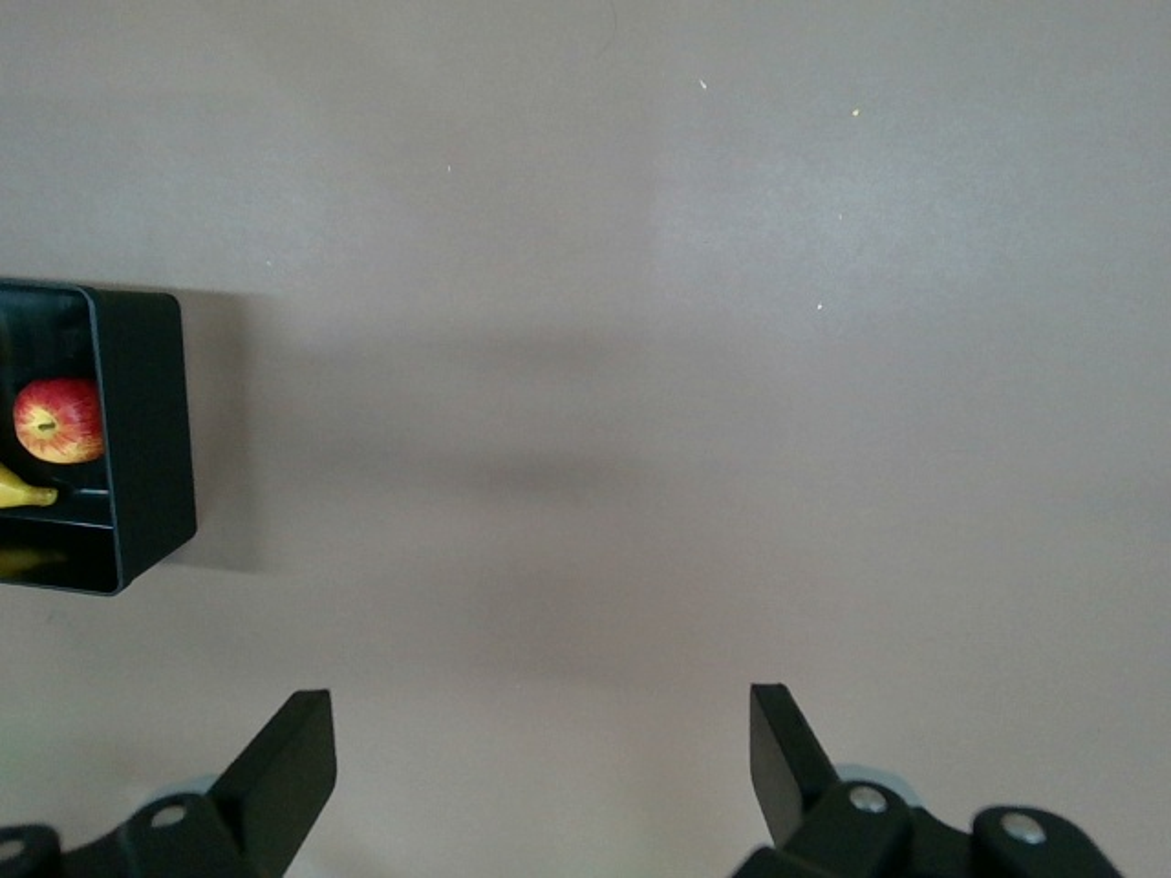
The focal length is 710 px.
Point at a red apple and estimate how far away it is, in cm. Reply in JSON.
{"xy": [59, 410], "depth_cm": 56.4}
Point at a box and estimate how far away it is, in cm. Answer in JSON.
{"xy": [119, 516], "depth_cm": 53.8}
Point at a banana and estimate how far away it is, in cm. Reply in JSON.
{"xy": [13, 492], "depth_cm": 62.8}
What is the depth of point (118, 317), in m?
0.520
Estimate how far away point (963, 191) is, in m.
0.494
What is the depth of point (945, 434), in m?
0.533
